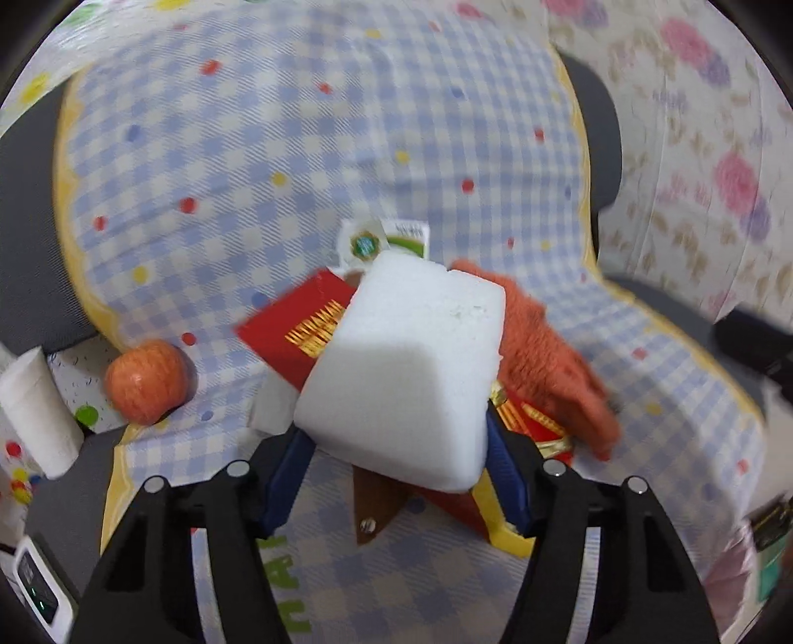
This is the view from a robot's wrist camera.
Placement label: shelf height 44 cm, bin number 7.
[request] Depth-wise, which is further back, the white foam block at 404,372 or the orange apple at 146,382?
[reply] The orange apple
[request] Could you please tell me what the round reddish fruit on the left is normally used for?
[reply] It is normally eaten as food.
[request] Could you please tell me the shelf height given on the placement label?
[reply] 44 cm
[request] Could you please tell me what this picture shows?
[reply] A black gripper with blue inner pads is holding a white block above a pile of items on a checked cloth.
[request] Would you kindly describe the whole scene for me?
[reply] A blue-and-white checked cloth with colourful dots and a yellow border is draped over a dark chair. Several items, including a red packet and an orange-red fuzzy cloth, are piled on it, with a reddish apple to the left. In the foreground, a black gripper holds a white block, and a floral-patterned covering is visible behind the chair.
